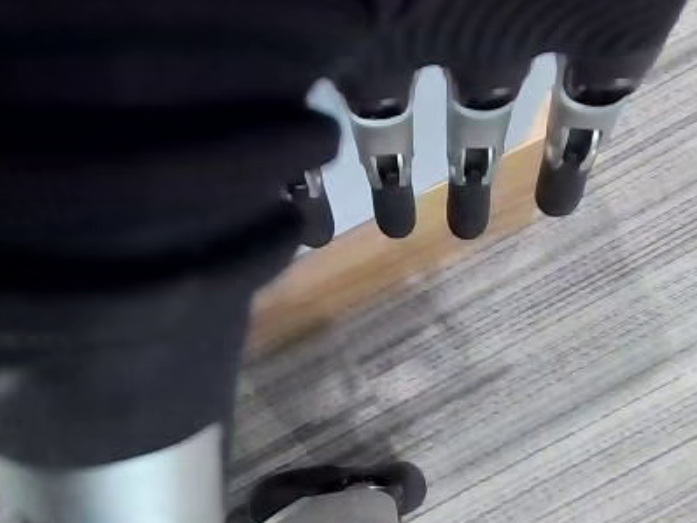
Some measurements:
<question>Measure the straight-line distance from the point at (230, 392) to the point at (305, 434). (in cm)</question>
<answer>53.5 centimeters</answer>
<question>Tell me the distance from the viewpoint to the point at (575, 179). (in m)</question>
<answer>0.164 meters</answer>
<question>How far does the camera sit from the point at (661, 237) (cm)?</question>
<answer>59.3 centimeters</answer>
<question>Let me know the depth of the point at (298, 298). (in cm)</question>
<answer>53.7 centimeters</answer>
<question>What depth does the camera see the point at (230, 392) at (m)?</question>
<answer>0.087 meters</answer>
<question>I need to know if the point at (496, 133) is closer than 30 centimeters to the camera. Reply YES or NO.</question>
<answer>YES</answer>
